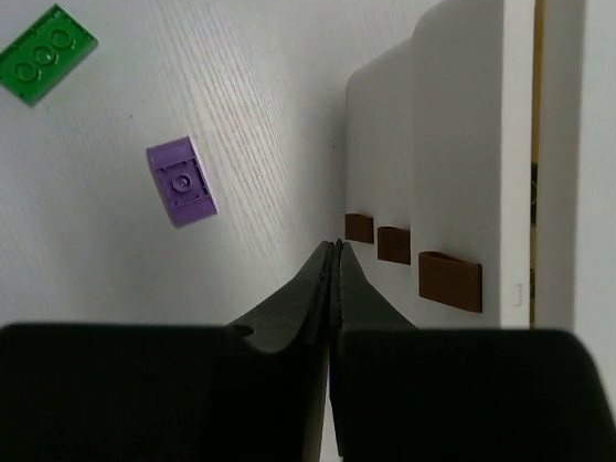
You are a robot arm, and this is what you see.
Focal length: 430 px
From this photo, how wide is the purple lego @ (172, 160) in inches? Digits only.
1.3
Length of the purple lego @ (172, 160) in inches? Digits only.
2.4
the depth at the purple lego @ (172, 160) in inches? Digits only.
12.3
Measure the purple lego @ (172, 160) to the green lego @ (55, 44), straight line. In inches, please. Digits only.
4.2
